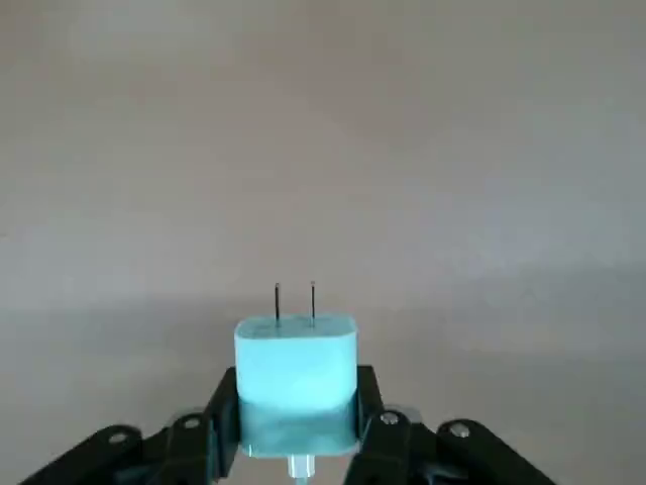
Question: Is the spot at (348, 426) in front of the spot at (394, 447), as seen from the camera? True or false?
Answer: false

Question: Looking at this photo, what's the depth of the spot at (439, 158)? Use metres. Leave out the unit.
Answer: 0.244

Question: Distance between the spot at (110, 443) and the spot at (439, 158) please
Use metres. Leave out the unit.
Answer: 0.219

